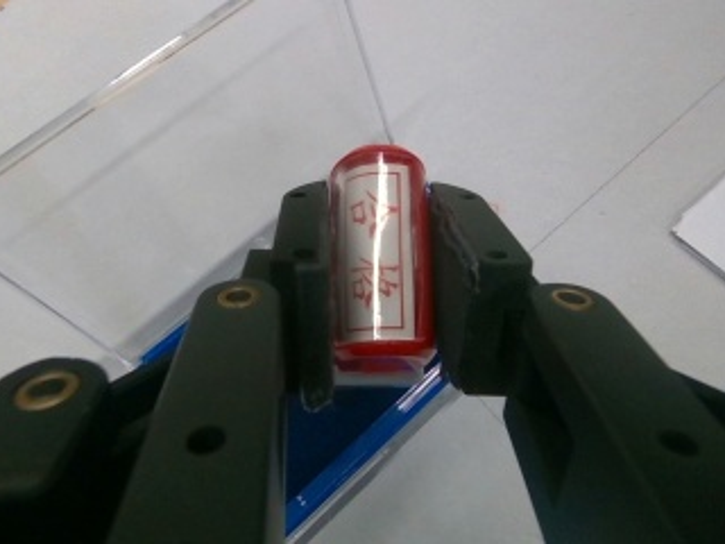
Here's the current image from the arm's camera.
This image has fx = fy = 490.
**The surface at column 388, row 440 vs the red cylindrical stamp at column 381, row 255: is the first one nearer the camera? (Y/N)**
N

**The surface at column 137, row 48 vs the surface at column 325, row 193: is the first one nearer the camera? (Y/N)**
N

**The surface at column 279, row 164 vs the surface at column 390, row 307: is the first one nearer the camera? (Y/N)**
N

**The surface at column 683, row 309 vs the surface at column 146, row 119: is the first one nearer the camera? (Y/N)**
Y

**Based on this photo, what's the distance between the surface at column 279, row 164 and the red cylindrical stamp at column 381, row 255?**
About 0.140 m

